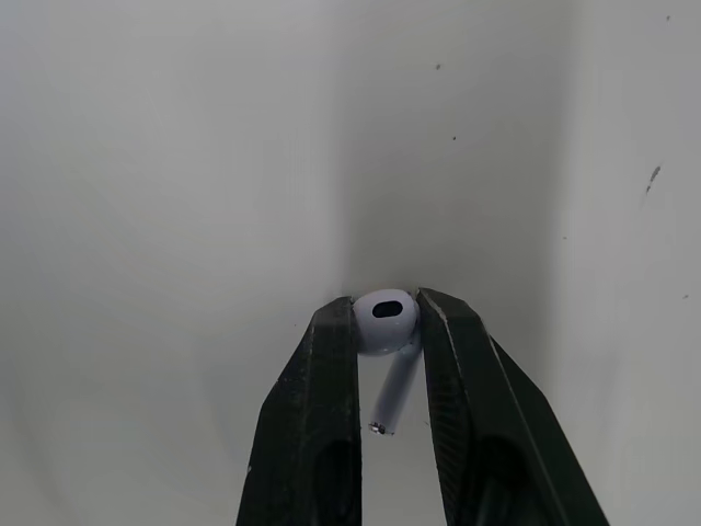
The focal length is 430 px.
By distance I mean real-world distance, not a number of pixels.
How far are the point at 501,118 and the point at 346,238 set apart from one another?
44 millimetres

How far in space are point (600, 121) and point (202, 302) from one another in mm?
104

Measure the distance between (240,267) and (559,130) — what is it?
0.08 m

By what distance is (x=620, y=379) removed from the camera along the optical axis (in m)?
0.12

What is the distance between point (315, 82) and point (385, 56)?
1.5cm

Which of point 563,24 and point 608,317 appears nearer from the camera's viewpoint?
point 563,24

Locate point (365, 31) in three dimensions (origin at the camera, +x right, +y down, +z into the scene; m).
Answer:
(0.003, -0.048, 0.087)

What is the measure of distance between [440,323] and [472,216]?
3.5cm

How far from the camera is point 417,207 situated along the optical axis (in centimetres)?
10.1

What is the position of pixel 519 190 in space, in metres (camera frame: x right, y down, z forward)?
(0.040, -0.018, 0.100)

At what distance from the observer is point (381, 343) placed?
0.09 m

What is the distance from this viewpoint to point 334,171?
0.319 ft

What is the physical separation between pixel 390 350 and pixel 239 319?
0.132ft

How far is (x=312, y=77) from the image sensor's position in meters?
0.09

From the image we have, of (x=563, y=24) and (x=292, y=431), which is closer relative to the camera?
(x=292, y=431)

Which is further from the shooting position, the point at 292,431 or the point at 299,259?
the point at 299,259

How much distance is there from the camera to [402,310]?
0.09 m

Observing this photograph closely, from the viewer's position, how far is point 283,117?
0.09 meters

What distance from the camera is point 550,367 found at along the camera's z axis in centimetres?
11.7

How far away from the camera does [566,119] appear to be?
9.5 cm

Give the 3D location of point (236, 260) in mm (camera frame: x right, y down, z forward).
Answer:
(-28, -1, 103)

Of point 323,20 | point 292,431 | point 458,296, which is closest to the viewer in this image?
point 292,431

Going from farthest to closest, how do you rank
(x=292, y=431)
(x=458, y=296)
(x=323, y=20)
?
(x=458, y=296)
(x=323, y=20)
(x=292, y=431)
